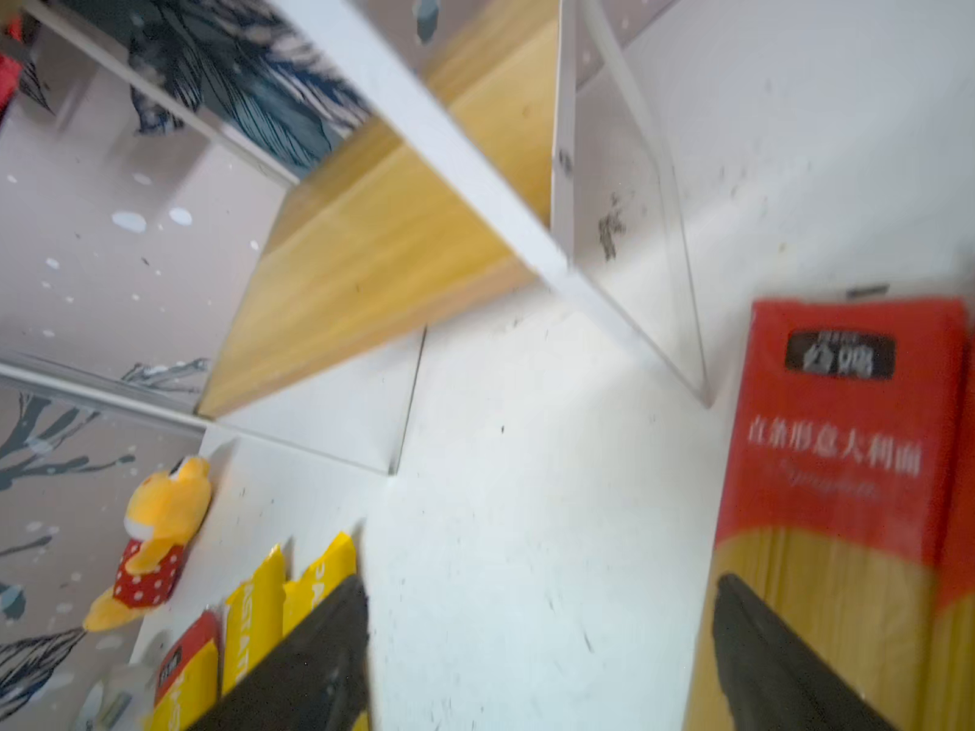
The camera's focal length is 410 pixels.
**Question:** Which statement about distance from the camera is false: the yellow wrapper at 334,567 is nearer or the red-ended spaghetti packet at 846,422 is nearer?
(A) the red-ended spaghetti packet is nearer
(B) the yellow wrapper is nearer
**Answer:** (B) the yellow wrapper is nearer

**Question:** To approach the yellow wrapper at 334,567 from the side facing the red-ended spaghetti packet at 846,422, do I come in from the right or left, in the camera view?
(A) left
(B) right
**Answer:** (B) right

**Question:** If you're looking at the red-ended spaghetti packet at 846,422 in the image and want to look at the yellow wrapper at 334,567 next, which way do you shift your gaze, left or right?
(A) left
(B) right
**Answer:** (A) left

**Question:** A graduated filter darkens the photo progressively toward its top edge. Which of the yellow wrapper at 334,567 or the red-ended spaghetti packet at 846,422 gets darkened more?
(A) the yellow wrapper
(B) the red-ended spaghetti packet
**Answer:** (B) the red-ended spaghetti packet

